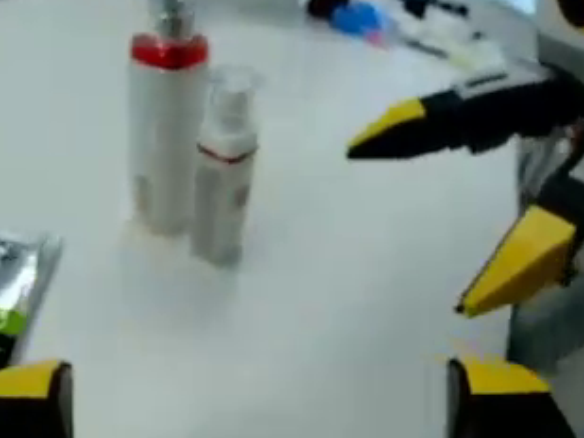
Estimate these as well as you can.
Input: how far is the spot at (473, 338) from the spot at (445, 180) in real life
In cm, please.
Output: 20.0 cm
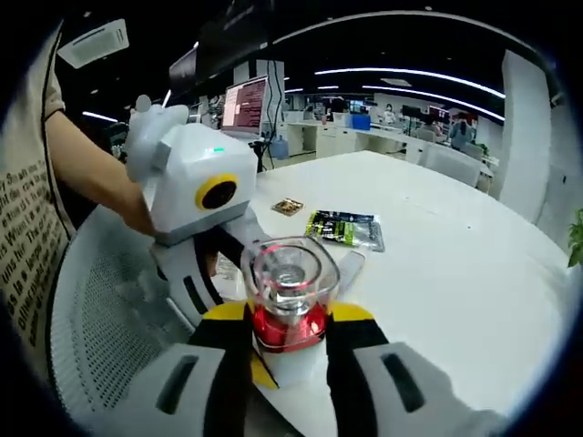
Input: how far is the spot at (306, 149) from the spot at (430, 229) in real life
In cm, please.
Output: 392.1 cm
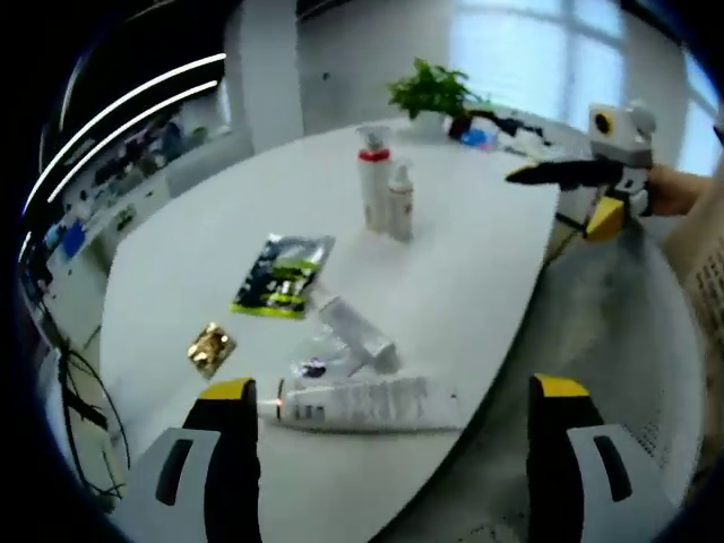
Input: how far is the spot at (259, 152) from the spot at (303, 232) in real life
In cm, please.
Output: 257.5 cm
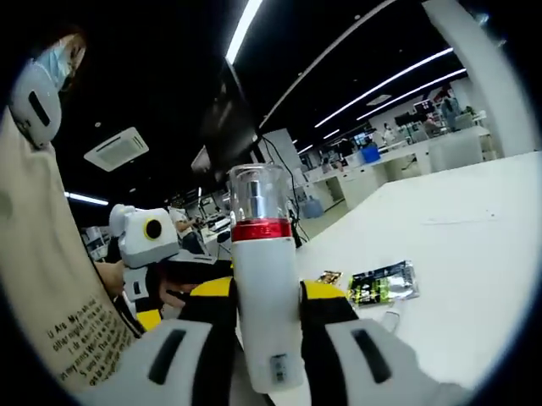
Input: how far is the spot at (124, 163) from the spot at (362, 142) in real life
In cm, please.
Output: 614.8 cm
